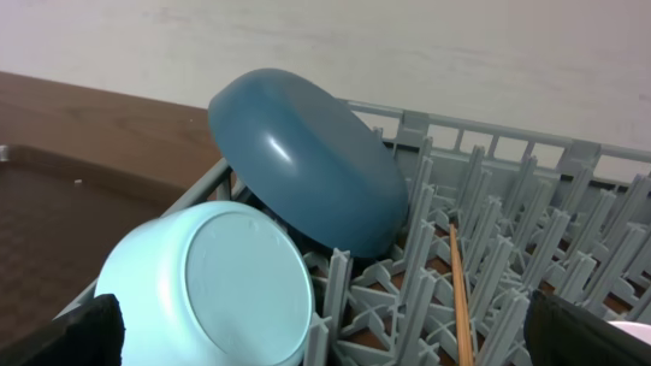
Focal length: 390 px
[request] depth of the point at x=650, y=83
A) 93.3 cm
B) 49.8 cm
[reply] B) 49.8 cm
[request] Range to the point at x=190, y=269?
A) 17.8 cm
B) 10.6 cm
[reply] A) 17.8 cm
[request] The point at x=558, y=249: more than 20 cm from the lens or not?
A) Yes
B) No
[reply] A) Yes
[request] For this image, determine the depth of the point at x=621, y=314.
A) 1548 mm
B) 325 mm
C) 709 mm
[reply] B) 325 mm
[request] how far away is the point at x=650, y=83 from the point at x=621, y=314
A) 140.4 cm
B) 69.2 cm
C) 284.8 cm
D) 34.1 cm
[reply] D) 34.1 cm
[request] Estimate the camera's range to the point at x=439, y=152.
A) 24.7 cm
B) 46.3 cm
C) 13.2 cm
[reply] B) 46.3 cm
